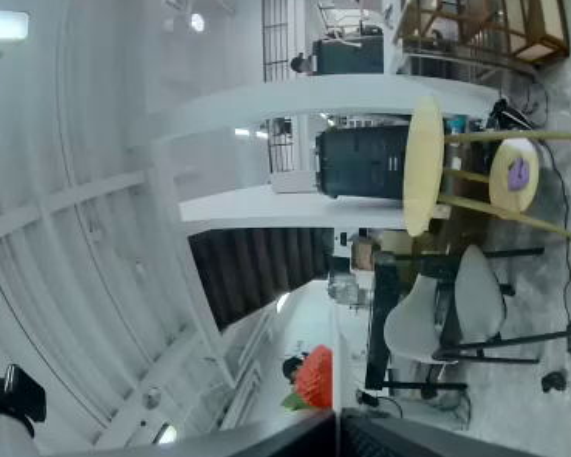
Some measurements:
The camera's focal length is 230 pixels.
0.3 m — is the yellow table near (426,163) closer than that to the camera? no
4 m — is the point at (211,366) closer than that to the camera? yes
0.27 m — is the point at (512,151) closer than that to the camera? no
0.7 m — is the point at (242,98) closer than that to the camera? no
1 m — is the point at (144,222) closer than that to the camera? no
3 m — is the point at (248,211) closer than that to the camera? yes
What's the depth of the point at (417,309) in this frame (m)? 0.870
